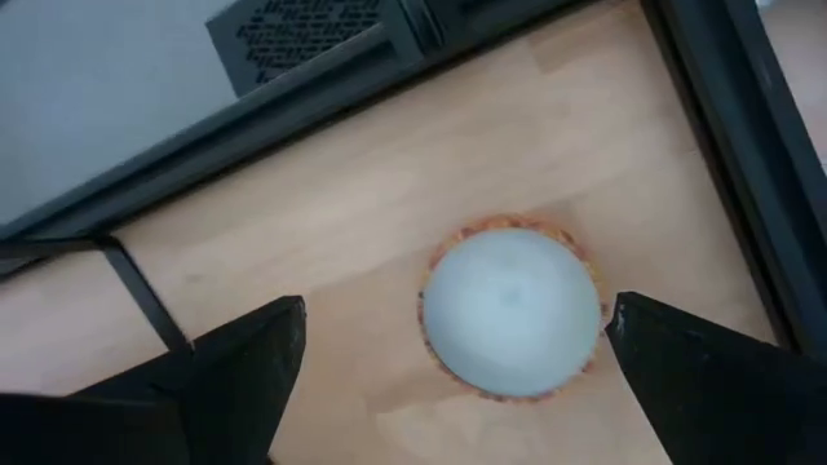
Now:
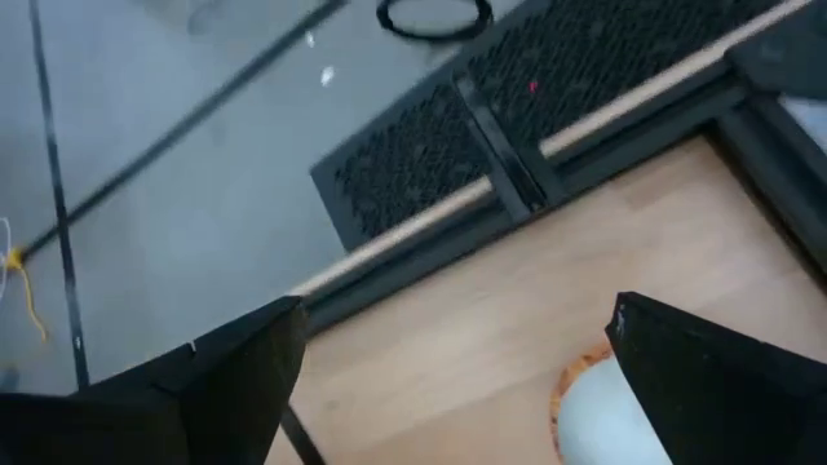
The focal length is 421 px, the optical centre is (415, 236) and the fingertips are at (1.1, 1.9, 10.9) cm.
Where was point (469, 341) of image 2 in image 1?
[347, 212]
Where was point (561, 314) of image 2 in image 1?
[448, 185]
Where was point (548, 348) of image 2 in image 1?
[431, 221]
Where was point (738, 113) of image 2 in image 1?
out of view
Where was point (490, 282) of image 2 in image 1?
[376, 145]
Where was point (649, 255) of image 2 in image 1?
[550, 125]
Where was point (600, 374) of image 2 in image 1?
[474, 247]
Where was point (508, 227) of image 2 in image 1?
[398, 78]
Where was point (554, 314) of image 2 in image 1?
[442, 185]
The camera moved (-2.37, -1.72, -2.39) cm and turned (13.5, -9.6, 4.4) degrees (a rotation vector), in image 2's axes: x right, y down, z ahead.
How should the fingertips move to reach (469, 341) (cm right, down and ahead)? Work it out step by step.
Same point in image 1: (347, 212)
Lens distortion: small
With the camera's turn undone = (347, 212) rotated by (-13.5, 9.6, -4.4) degrees = (420, 314)
Disparity in x = 420 − 469 = -49 px
Pixels from centre = 420 − 415 = 5 px
Depth = (focal length × move right − pixels from centre × move ahead) / disparity = (421 × (-2.37) − 5 × (-2.39)) / (-49) = (-997.77 − (-11.95)) / (-49) = -985.82 / (-49) = 20.1 cm
Right of the camera = (x − centre x) × depth / focal length = (469 − 415) × 20.1 / 421 = 2.6 cm
Down from the camera = (y − centre y) × depth / focal length = (341 − 236) × 20.1 / 421 = 5.0 cm
Offset = (right, down, depth) − fingertips = (2.6, 5.0, 20.1) − (1.1, 1.9, 10.9) = (1.5, 3.1, 9.2) cm
Would closing now pinch that exact spot? no
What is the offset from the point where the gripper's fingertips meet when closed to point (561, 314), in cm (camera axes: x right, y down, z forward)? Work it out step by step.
Same point in image 1: (448, 185)
Lens distortion: small
With the camera's turn undone = (448, 185) rotated by (-13.5, 9.6, -4.4) degrees = (520, 280)
Disparity in x = 520 − 561 = -41 px
Pixels from centre = 520 − 415 = 105 px
Depth = (focal length × move right − pixels from centre × move ahead) / disparity = (421 × (-2.37) − 105 × (-2.39)) / (-41) = (-997.77 − (-250.95)) / (-41) = -746.82 / (-41) = 18.2 cm
Right of the camera = (x − centre x) × depth / focal length = (561 − 415) × 18.2 / 421 = 6.3 cm
Down from the camera = (y − centre y) × depth / focal length = (314 − 236) × 18.2 / 421 = 3.4 cm
Offset = (right, down, depth) − fingertips = (6.3, 3.4, 18.2) − (1.1, 1.9, 10.9) = (5.2, 1.5, 7.3) cm
Would closing now pinch that exact spot? no
